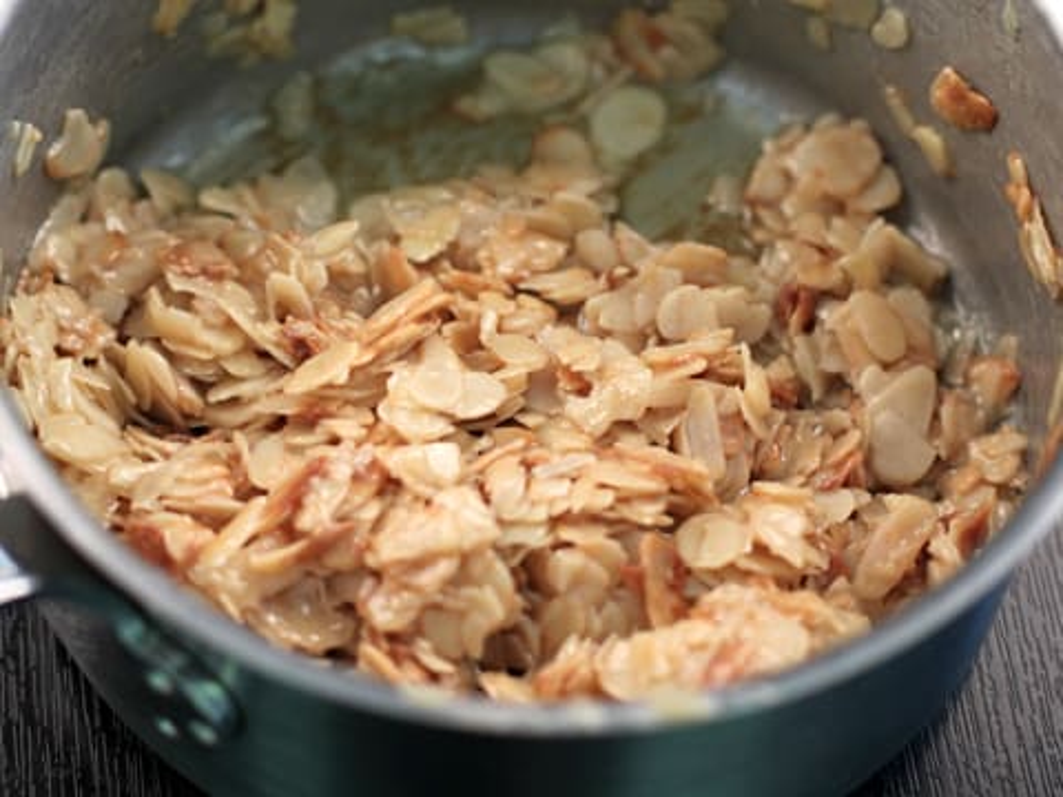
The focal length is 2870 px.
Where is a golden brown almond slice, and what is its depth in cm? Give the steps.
Pixel: (962, 102)
Edges: (935, 80), (993, 127)
Span in pixels = √((993 - 935)² + (127 - 80)²) = 75 px
Actual span ≈ 1.5 cm
Depth = focal length × actual span / span in pixels = 2870 × 1.5 / 75 = 57.4 cm
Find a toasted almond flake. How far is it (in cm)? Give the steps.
Pixel: (714, 541)
Edges: (676, 545), (751, 536)
Span in pixels = √((751 - 676)² + (545 - 536)²) = 76 px
Actual span ≈ 1.3 cm
Depth = focal length × actual span / span in pixels = 2870 × 1.3 / 76 = 49.1 cm
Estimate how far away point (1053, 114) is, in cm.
53.7
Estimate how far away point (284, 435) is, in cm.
52.7
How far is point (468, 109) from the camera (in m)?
0.607
